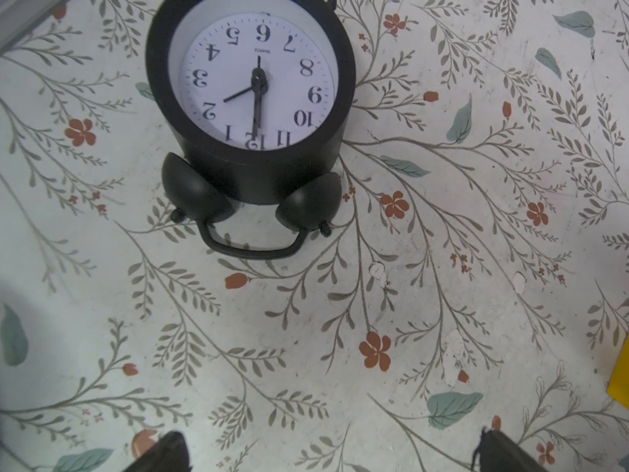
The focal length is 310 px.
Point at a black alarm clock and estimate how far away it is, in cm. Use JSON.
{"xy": [251, 71], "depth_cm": 14.1}
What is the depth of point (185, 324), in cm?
15.1
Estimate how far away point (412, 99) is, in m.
0.185
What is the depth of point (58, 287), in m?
0.145
